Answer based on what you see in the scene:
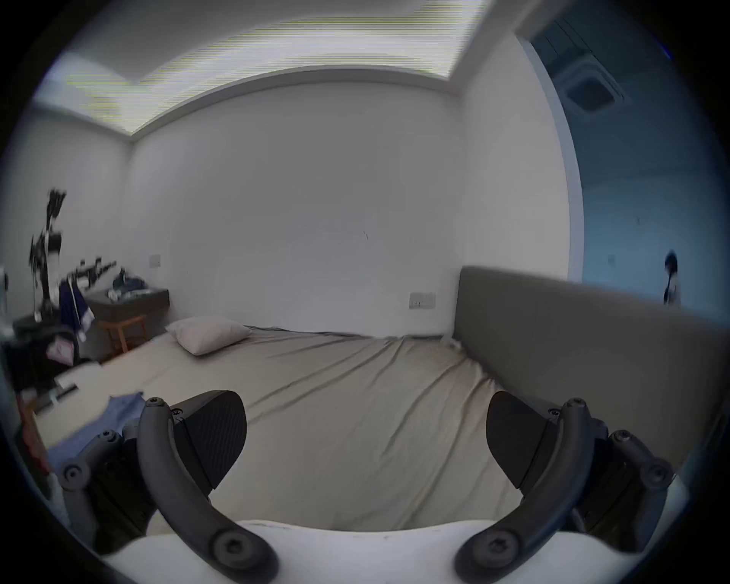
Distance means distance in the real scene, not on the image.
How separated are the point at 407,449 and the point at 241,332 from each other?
42.33 inches

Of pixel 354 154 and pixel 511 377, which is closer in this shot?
pixel 511 377

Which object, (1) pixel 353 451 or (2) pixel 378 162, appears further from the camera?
(2) pixel 378 162

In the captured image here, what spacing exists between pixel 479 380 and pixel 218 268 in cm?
174.4

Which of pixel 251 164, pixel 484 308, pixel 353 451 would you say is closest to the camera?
pixel 353 451

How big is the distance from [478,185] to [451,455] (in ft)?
4.564

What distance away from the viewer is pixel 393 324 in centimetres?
141.6

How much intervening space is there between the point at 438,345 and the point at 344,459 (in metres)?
0.979

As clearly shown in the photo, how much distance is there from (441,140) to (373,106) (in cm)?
53.3

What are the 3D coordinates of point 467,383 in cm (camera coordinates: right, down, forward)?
(45.8, 40.9, 84.7)

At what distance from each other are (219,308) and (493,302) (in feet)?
5.751

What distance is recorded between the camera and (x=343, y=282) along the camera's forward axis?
53.61 inches

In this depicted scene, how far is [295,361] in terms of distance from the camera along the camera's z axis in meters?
0.995

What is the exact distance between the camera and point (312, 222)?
1293 millimetres

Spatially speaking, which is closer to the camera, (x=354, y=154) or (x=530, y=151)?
(x=530, y=151)

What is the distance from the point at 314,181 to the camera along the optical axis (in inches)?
49.06

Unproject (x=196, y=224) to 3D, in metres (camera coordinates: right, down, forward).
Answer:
(-1.267, -0.512, 1.252)

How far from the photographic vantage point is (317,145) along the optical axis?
1.201 metres

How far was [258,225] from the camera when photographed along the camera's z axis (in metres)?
1.281

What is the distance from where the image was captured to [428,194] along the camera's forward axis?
126.3 cm

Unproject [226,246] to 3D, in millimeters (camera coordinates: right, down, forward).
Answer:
(-966, -325, 1294)

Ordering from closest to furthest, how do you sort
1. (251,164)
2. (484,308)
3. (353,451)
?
(353,451)
(484,308)
(251,164)

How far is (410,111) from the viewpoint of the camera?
1.153 meters
